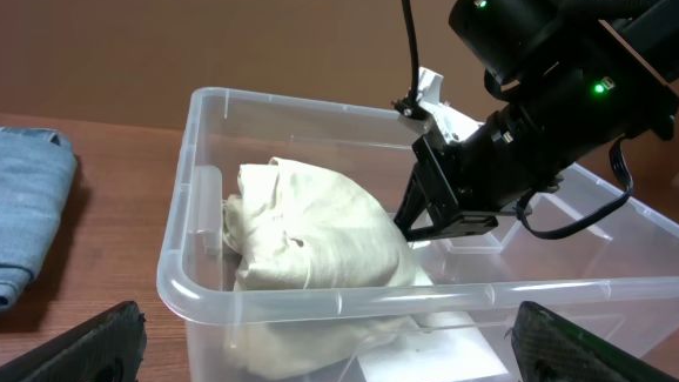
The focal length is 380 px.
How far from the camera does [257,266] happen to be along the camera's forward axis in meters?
0.23

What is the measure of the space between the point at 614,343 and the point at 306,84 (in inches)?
18.67

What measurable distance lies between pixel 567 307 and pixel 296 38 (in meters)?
0.47

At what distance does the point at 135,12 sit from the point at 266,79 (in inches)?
7.25

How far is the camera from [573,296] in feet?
0.68

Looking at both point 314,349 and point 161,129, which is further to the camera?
point 161,129

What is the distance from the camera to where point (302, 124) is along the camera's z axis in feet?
1.29

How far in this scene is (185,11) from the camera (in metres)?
0.48

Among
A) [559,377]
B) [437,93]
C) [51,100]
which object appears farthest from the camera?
[51,100]

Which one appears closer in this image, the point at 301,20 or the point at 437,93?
the point at 437,93

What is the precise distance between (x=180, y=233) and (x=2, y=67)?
0.50 metres

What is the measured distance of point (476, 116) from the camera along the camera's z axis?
26.56 inches

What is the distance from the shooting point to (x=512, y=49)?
20.6 centimetres

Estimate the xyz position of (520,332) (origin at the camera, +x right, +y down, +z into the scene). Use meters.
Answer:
(0.044, 0.034, 0.093)

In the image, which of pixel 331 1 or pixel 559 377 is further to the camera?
pixel 331 1

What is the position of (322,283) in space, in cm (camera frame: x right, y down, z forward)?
(-1.1, 5.9, 24.3)

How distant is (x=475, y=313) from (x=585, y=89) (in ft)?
0.42

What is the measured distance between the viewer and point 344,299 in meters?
0.16

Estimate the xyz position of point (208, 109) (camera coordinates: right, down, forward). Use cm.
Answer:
(-12.1, -7.5, 34.6)

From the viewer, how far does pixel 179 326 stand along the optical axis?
28.8 cm

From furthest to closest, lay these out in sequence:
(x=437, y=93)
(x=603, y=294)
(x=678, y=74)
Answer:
1. (x=437, y=93)
2. (x=603, y=294)
3. (x=678, y=74)

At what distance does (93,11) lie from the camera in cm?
46.1
